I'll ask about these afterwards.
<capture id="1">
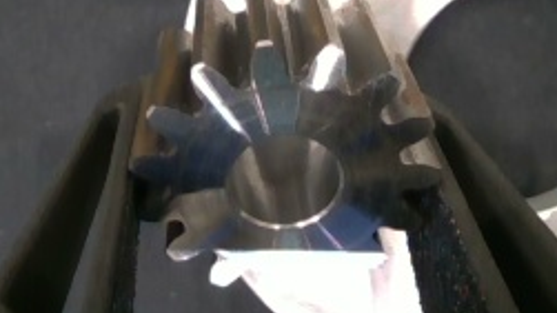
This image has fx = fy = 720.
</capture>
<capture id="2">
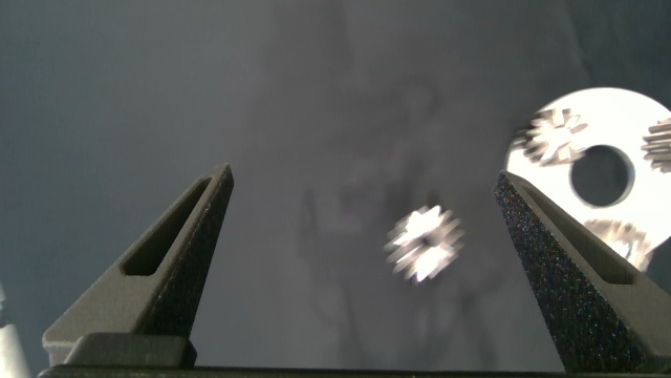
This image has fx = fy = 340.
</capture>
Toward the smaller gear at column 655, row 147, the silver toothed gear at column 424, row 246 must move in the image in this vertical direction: up.
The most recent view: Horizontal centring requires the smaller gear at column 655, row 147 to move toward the left.
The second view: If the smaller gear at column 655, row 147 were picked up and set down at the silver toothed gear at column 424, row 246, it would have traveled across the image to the left.
